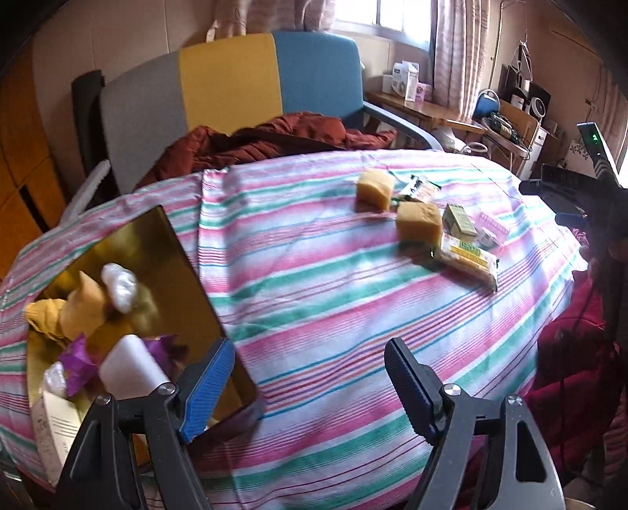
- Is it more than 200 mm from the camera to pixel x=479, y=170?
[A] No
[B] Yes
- B
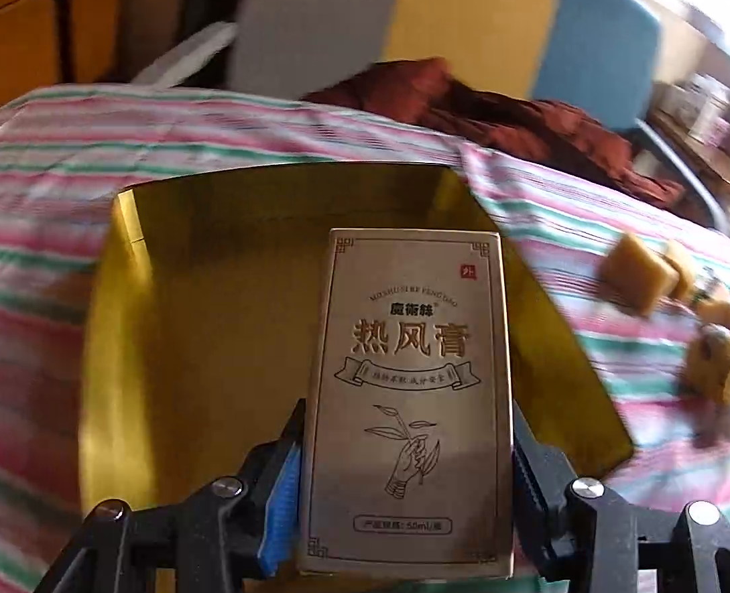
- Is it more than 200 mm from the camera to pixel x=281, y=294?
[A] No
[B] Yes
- B
